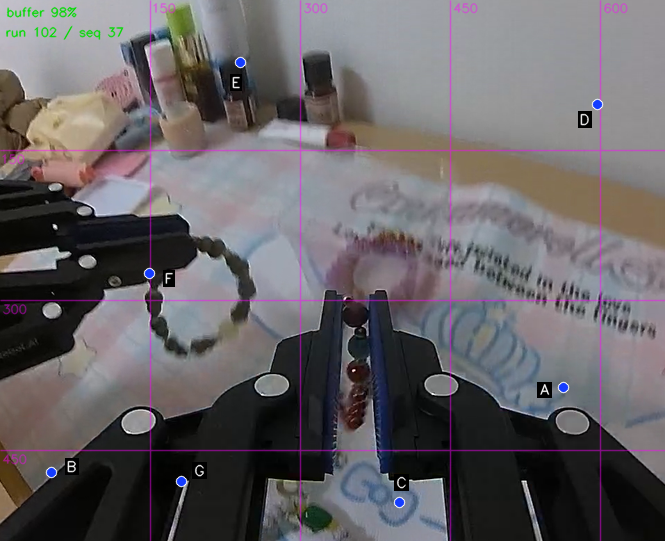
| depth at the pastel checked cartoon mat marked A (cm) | 22.8 |
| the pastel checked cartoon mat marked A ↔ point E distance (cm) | 44.3 |
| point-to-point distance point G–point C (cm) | 16.0 |
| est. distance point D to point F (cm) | 38.9 |
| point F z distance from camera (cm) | 16.5 |
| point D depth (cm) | 32.0 |
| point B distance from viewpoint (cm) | 21.3 |
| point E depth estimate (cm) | 43.2 |
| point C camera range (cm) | 19.8 |
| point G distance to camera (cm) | 7.4 |
